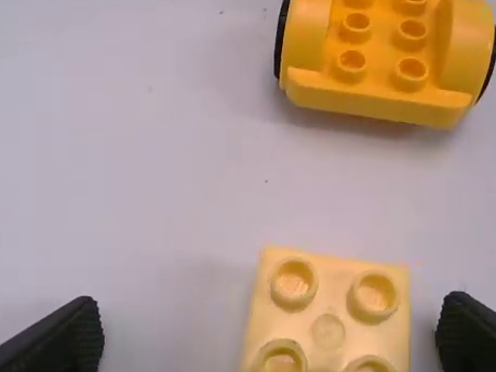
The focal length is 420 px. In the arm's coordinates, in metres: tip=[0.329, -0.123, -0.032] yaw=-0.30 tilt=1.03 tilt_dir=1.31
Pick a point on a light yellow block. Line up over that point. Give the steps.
Light yellow block: at (326, 351)
Where the gripper would land: (271, 319)
Offset right in the picture ≈ 0.011 m
Offset up in the picture ≈ -0.009 m
Picture right, in the arm's axes = (cos(yaw), sin(yaw)) = (cos(-0.30), sin(-0.30)) = (0.955, -0.296)
Picture up, in the arm's axes = (-sin(yaw), cos(yaw)) = (0.296, 0.955)
Move = offset right × picture right + offset up × picture up = 0.011 × (0.955, -0.296) + (-0.009) × (0.296, 0.955) = (0.008, -0.012) m
Target = tip + move = (0.329, -0.123) + (0.008, -0.012) = (0.337, -0.135) m
Distance to move = √(0.008² + (-0.012)²) = 0.014 m
Lined up before the move (within 0.02 m)? 0.014 < 0.02, so yes
